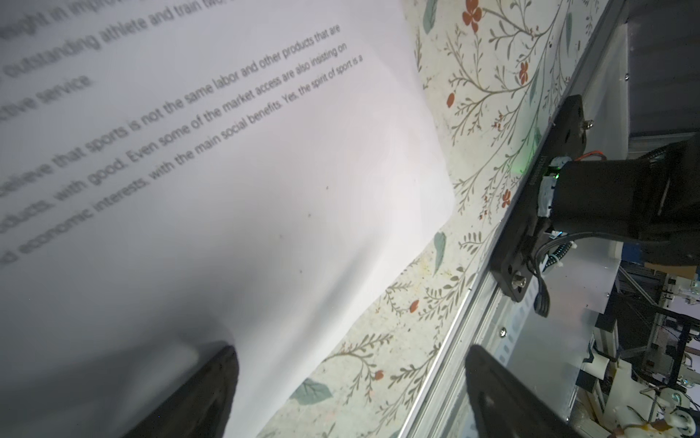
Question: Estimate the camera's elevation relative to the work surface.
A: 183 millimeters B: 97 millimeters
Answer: B

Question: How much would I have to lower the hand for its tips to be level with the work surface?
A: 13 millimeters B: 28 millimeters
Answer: B

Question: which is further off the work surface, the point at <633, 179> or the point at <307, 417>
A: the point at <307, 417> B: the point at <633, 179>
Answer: B

